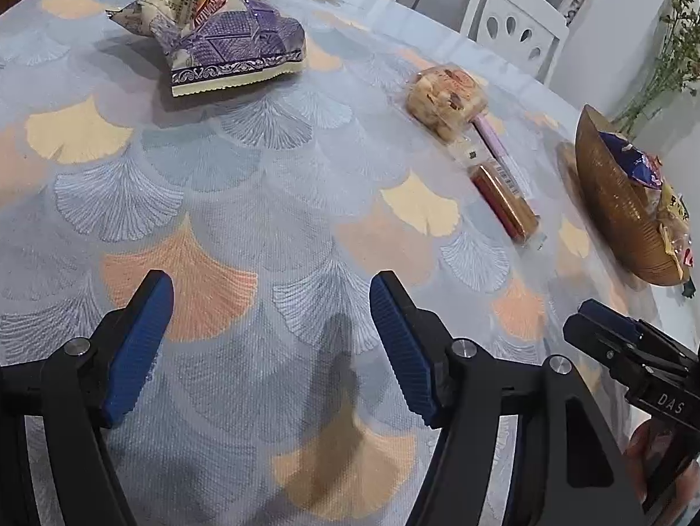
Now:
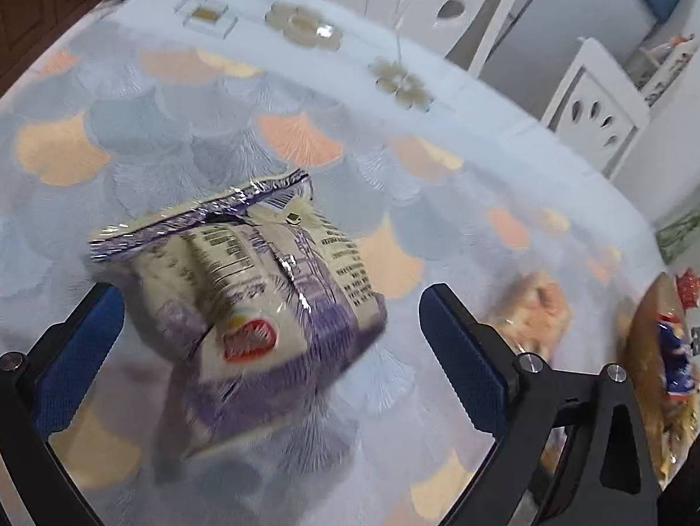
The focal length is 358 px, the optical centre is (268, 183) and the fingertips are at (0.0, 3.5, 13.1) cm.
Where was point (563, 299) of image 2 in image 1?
[475, 83]
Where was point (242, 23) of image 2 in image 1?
out of view
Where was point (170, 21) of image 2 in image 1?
out of view
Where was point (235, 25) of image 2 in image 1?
out of view
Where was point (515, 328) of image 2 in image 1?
[427, 83]
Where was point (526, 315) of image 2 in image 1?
[437, 79]
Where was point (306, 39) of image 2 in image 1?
out of view
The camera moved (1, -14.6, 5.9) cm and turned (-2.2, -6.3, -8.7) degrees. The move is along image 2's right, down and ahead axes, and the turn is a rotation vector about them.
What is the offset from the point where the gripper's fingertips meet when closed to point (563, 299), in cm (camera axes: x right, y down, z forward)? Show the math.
Match in image 1: (475, 83)
Lens distortion: too large to triangulate
Depth ≈ 17.6 cm
Right of the camera ≈ 20.6 cm
Down from the camera ≈ 8.1 cm
Offset = (right, down, depth) − fingertips = (20.6, 8.1, 17.6) − (0.0, 3.5, 13.1) = (20.6, 4.6, 4.5) cm
Would closing now pinch that exact spot? no
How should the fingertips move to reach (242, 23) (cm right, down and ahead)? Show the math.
Match in image 1: out of view, so can't triangulate
Depth ≈ 30.7 cm
Right of the camera ≈ -2.4 cm
Down from the camera ≈ -14.7 cm
Offset = (right, down, depth) − fingertips = (-2.4, -14.7, 30.7) − (0.0, 3.5, 13.1) = (-2.4, -18.2, 17.6) cm
Would closing now pinch that exact spot? no
